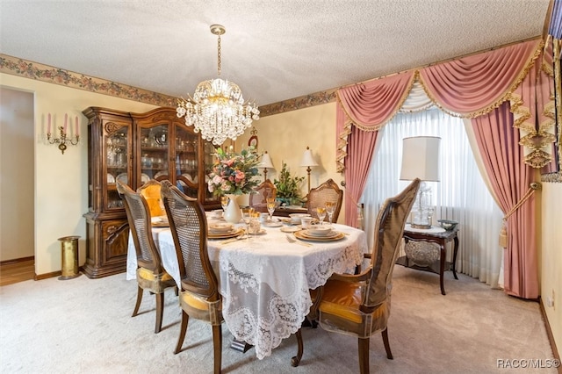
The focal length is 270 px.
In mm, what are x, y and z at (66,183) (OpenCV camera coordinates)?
(-2649, -38, 3318)

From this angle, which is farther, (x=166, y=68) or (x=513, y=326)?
(x=166, y=68)

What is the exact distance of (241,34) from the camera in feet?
8.02

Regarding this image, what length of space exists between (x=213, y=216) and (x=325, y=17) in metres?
1.98

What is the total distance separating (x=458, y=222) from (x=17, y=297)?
15.6 ft

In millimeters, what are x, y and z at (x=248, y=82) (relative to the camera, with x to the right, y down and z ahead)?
(-441, -1430, 3697)

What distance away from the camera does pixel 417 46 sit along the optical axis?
8.66ft

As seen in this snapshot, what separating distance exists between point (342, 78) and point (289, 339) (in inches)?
120

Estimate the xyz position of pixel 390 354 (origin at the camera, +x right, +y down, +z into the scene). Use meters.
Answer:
(0.70, 1.06, 1.71)

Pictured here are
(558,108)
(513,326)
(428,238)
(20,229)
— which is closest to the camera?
(558,108)

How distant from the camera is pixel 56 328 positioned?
2082mm

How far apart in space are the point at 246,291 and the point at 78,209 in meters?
3.06

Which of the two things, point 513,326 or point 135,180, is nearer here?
point 513,326

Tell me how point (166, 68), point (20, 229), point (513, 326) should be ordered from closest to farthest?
point (513, 326) < point (166, 68) < point (20, 229)

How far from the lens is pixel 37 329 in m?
2.07

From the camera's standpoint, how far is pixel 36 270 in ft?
10.2

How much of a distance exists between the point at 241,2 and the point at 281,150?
2788 mm

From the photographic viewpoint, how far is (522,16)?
215 cm

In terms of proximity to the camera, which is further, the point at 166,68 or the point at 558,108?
the point at 166,68

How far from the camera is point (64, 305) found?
8.08ft

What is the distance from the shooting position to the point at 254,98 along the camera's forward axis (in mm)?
4469

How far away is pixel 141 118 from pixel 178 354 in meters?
2.92

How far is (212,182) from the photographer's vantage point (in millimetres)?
2137
